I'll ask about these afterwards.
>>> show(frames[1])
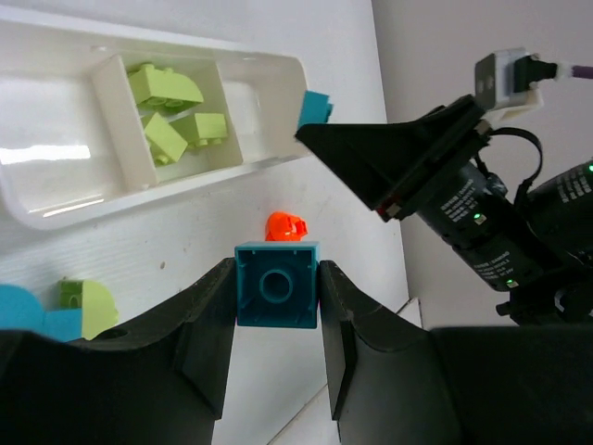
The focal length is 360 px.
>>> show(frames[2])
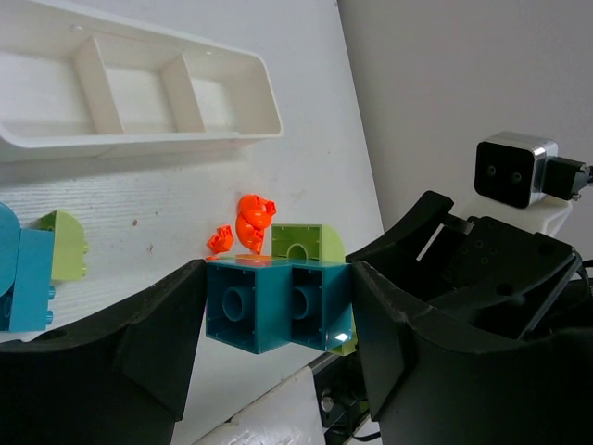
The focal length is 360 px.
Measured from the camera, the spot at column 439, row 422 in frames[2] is 3 inches away.
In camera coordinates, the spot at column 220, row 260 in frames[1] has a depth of 13 inches.
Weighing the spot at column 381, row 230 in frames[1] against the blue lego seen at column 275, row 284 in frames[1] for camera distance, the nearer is the blue lego seen at column 275, row 284 in frames[1].
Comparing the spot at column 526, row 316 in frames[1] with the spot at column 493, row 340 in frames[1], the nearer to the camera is the spot at column 493, row 340 in frames[1].
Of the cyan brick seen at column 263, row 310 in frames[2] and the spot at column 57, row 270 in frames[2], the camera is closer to the cyan brick seen at column 263, row 310 in frames[2].
